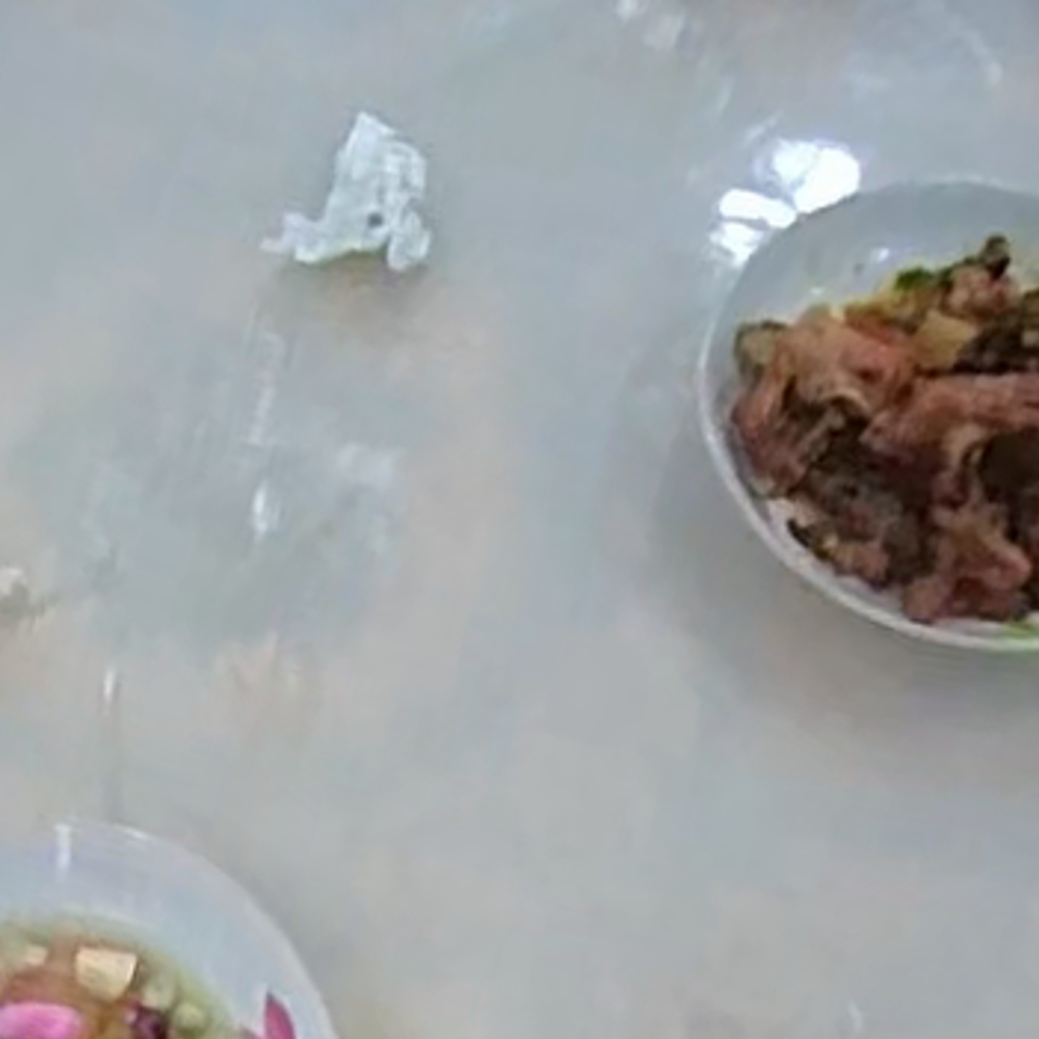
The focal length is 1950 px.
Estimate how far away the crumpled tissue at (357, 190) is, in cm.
64.9
